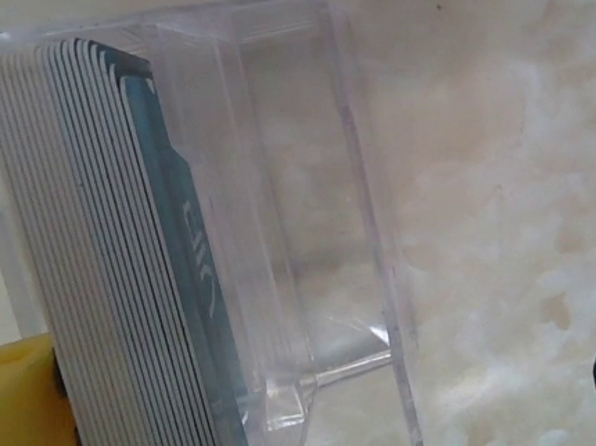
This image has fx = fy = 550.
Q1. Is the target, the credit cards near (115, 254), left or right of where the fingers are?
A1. Left

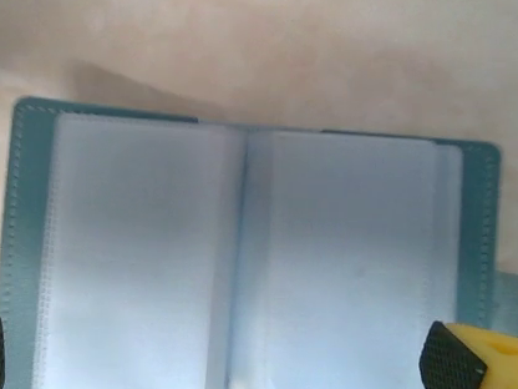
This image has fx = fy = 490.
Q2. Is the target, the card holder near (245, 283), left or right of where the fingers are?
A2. Right

